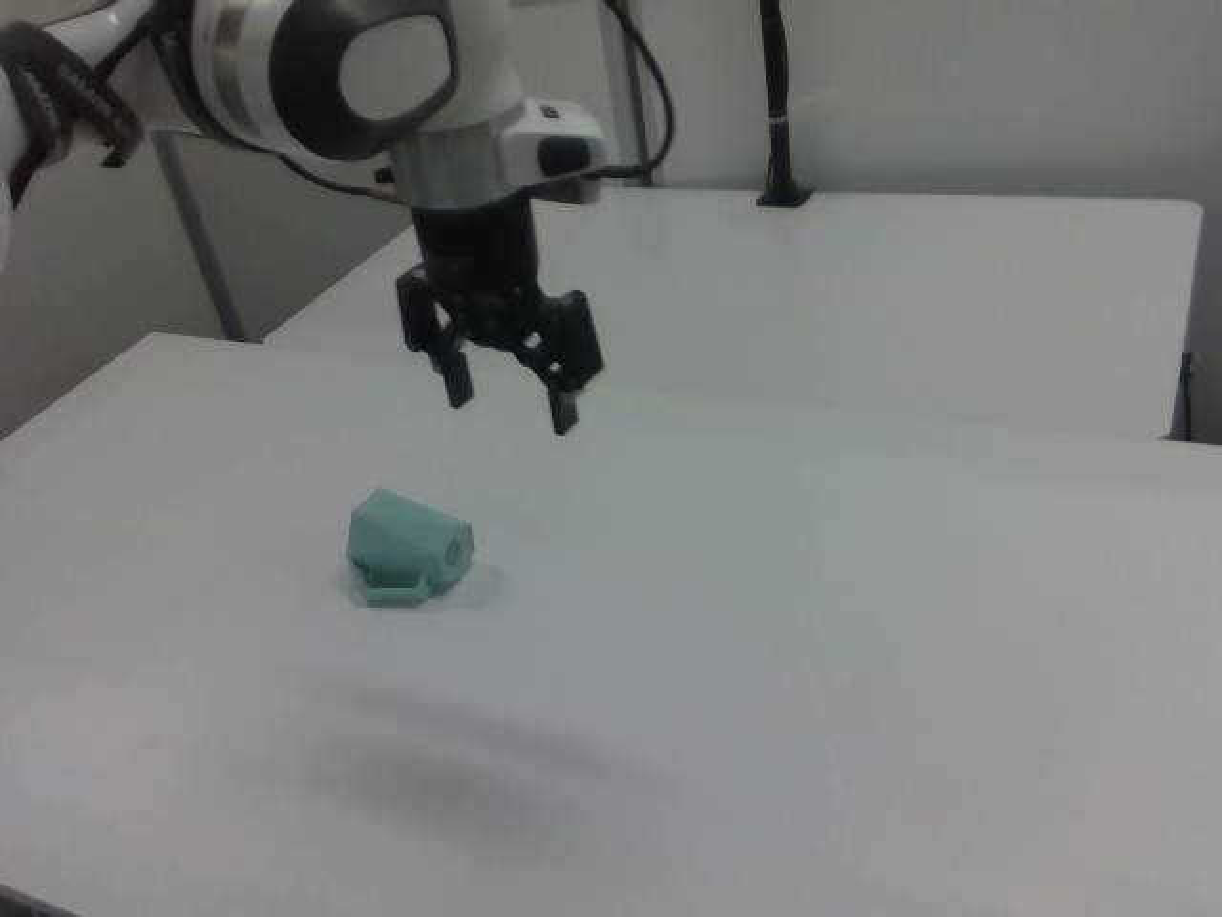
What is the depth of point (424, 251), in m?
0.723
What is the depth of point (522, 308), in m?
0.738
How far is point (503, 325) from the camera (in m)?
0.744
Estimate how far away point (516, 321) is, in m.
0.747
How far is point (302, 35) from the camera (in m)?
0.556
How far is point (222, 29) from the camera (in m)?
0.578
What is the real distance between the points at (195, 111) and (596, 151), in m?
0.226
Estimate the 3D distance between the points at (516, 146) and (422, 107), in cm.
8.2
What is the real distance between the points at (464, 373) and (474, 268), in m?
0.132
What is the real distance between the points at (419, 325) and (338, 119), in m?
0.240
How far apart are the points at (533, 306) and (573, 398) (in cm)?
7.2
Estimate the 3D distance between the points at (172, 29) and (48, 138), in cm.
8.6
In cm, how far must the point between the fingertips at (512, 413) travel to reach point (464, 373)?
4.8
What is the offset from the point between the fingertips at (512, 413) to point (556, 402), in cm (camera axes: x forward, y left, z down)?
-4.6, -3.3, -0.6
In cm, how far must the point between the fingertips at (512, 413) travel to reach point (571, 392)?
6.1
